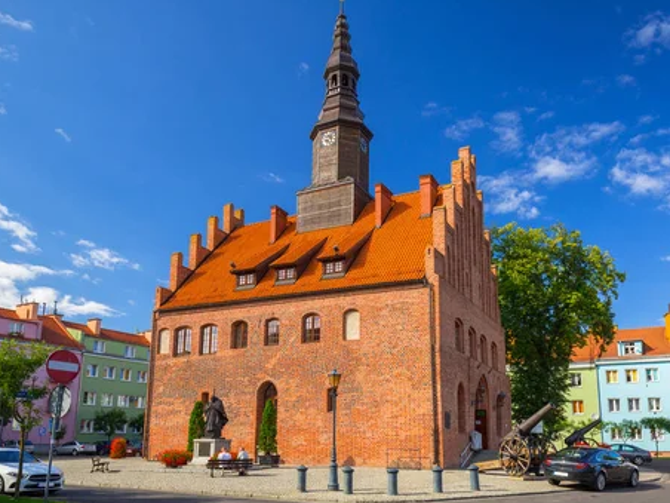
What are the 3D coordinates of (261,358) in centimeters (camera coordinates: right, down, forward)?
(-351, 511, 3164)

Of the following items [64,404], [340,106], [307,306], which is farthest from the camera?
[340,106]

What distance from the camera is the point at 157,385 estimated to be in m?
34.8

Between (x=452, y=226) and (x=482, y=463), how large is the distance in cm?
1052

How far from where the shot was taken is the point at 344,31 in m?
38.6

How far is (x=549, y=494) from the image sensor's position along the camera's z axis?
19.7 m

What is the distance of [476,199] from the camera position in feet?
116

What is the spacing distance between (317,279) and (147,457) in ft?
43.0

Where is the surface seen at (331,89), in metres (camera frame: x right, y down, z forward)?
(-0.21, -9.12, 37.53)

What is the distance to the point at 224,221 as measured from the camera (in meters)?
41.4

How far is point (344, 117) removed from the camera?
3572 cm

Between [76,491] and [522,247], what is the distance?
2861 centimetres

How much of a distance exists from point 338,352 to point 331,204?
921 centimetres

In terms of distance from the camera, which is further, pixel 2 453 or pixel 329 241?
pixel 329 241

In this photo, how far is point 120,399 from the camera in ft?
210

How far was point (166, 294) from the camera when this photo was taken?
3627 centimetres

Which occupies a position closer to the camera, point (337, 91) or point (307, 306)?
point (307, 306)

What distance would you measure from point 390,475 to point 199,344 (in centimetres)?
1824

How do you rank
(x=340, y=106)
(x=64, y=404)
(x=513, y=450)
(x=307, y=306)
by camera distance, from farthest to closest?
(x=340, y=106)
(x=307, y=306)
(x=513, y=450)
(x=64, y=404)

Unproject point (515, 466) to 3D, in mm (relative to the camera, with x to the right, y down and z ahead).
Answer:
(6681, 7977, 24670)

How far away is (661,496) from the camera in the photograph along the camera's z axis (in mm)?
19374

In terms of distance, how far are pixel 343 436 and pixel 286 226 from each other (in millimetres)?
14048
